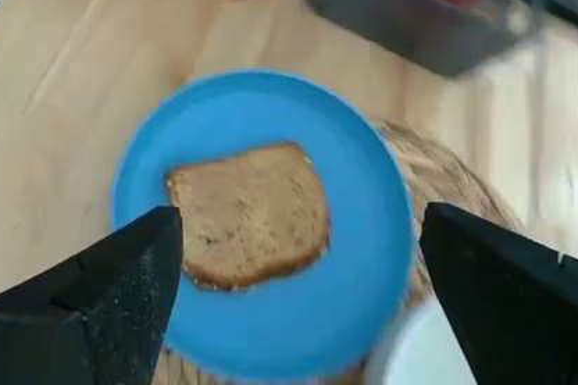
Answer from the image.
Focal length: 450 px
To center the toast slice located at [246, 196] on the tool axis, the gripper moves 2.4cm to the left and 8.2cm down.
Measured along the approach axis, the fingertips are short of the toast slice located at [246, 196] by 16.4cm.
